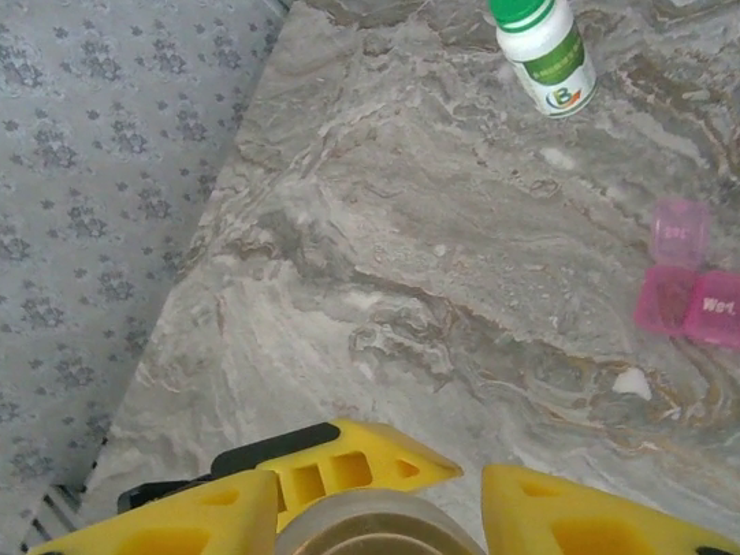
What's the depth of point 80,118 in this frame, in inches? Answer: 24.1 inches
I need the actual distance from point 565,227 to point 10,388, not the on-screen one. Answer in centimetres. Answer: 61.1 centimetres
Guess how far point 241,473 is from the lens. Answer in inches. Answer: 3.4 inches
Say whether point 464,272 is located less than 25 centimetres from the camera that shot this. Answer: no
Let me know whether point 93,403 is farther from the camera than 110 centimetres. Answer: no
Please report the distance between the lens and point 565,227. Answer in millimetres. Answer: 383 millimetres
